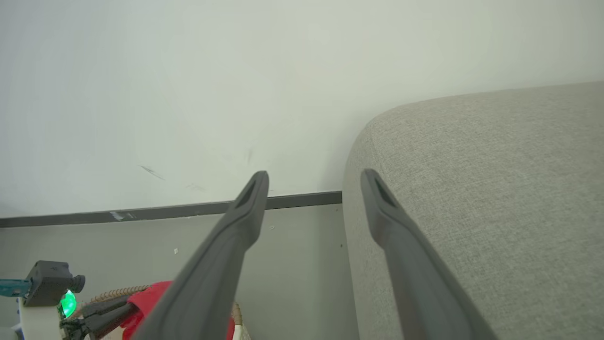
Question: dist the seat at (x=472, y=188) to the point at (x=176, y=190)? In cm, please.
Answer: 63.7

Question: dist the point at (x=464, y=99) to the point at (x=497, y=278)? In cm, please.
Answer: 22.8

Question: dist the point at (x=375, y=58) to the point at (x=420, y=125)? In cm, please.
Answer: 17.6

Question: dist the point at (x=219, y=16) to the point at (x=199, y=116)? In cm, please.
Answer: 18.7

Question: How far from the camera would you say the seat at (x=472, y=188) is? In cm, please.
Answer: 17.7

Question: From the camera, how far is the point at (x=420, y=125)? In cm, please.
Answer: 25.6

